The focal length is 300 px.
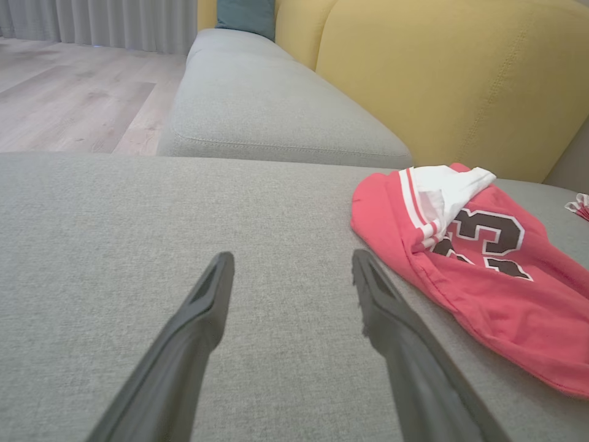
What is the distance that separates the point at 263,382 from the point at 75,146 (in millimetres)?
1351

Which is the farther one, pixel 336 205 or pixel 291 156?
pixel 291 156

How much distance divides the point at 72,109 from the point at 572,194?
6.351 ft

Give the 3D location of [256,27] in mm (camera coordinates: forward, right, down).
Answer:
(2373, -294, -1509)

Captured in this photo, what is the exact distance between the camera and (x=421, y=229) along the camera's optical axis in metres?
0.256

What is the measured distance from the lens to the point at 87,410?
14.2 centimetres

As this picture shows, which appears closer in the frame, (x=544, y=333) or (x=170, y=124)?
(x=544, y=333)

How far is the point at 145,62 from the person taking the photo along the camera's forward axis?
8.601 ft

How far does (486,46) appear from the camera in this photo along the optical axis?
1.905 feet

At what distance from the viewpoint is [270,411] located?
6.16 inches

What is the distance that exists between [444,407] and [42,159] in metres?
0.454

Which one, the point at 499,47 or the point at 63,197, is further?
the point at 499,47

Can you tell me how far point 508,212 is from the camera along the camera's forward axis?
0.273 metres

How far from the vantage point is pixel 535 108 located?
23.37 inches

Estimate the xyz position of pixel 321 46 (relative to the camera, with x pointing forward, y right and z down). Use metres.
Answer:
(1.448, 0.127, -0.830)

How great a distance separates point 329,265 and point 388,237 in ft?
0.193

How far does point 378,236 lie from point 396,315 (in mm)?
197

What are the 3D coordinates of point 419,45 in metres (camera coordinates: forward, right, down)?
(0.762, 0.314, -0.442)

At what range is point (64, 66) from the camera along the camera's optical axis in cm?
212.2

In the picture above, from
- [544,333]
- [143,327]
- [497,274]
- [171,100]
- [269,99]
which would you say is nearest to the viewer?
[143,327]

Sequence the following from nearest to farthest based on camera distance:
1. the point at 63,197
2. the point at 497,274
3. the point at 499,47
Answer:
1. the point at 497,274
2. the point at 63,197
3. the point at 499,47

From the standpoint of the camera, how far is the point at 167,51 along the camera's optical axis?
10.417ft

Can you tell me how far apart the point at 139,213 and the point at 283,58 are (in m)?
1.401
